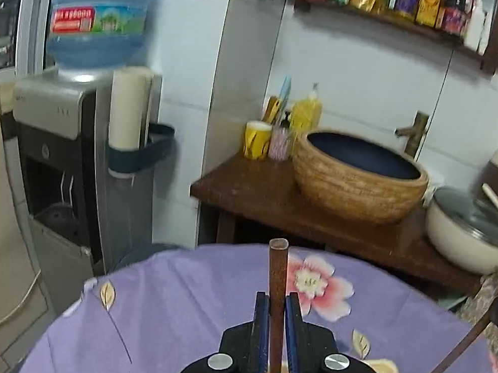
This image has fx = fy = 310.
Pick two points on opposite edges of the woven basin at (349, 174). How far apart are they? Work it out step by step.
Actual span ≈ 34.1 cm
Opposite edges: (293, 153), (417, 203)
Span in the image = √((417 − 293)² + (203 − 153)²) = 134 px
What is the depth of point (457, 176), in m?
0.988
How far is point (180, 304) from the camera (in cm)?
43.5
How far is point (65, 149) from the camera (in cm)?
56.6
